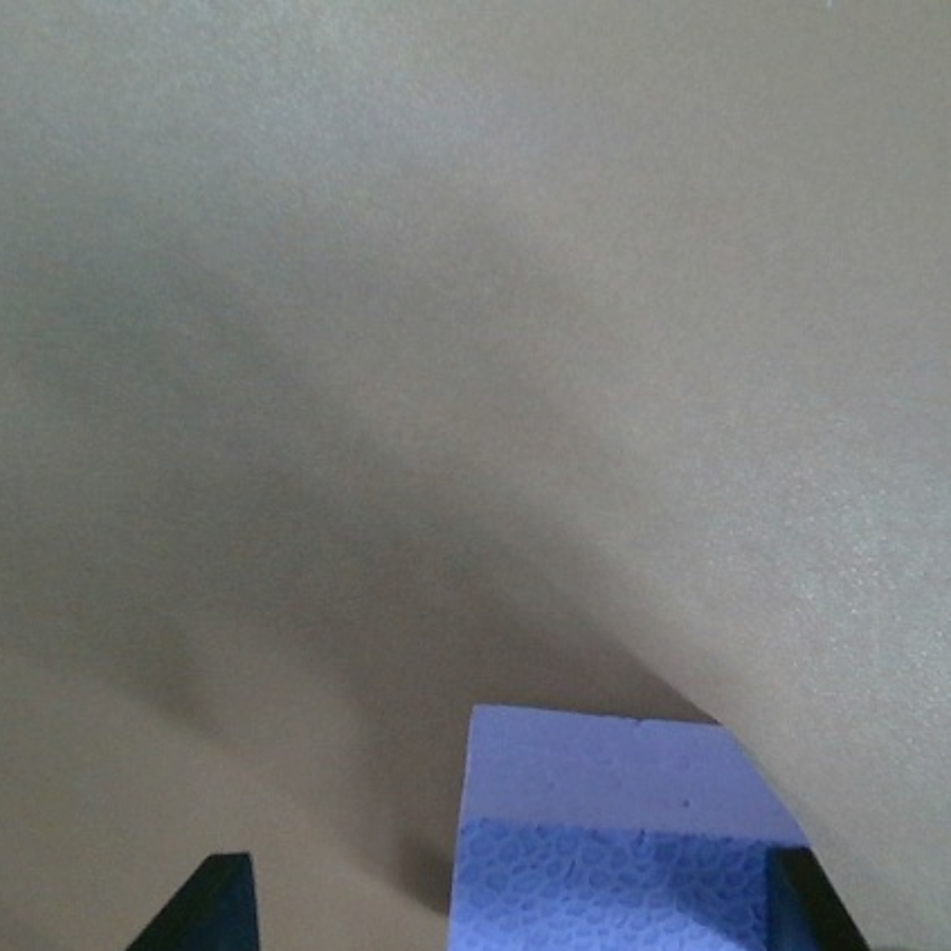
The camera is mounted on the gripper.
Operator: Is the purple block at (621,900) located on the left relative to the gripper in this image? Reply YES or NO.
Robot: NO
